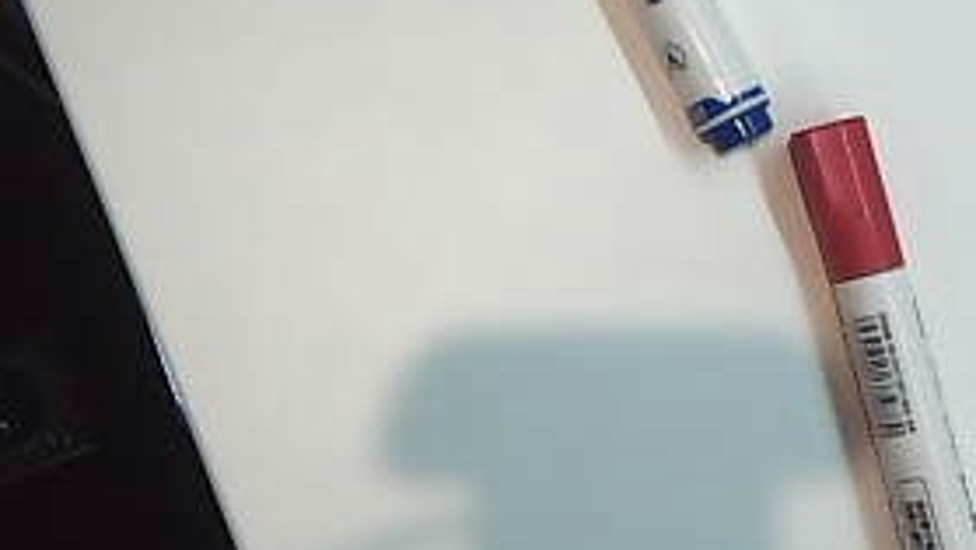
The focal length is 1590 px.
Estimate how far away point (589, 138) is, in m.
0.324
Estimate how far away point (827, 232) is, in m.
0.315
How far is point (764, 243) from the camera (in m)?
0.324
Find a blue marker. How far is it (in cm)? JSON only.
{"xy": [715, 85], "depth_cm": 31.2}
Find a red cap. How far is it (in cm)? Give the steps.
Position in the image: (830, 155)
Edge pixels: (824, 123), (866, 275)
Size in pixels = √((866 − 824)² + (275 − 123)²) = 158 px
Real size ≈ 3.1 cm
Distance = focal length × real size / size in pixels = 1590 × 3.1 / 158 = 31.2 cm
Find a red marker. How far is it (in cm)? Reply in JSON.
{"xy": [942, 541], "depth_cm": 30.8}
